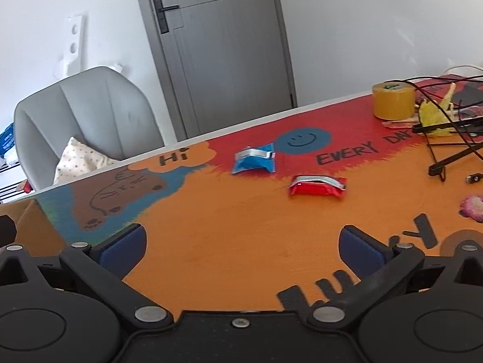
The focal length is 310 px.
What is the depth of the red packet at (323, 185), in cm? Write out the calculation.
True size ≈ 6.6 cm
Opposite edges: (290, 184), (345, 187)
Size in pixels = √((345 − 290)² + (187 − 184)²) = 55 px
Depth = focal length × true size ÷ size in pixels = 310 × 6.6 ÷ 55 = 37.2 cm
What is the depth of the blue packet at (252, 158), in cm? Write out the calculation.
True size ≈ 5.6 cm
Opposite edges: (235, 159), (274, 158)
Size in pixels = √((274 − 235)² + (159 − 158)²) = 39 px
Depth = focal length × true size ÷ size in pixels = 310 × 5.6 ÷ 39 = 44.5 cm
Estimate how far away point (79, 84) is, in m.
0.893
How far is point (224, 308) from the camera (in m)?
0.237
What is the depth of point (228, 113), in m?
2.052
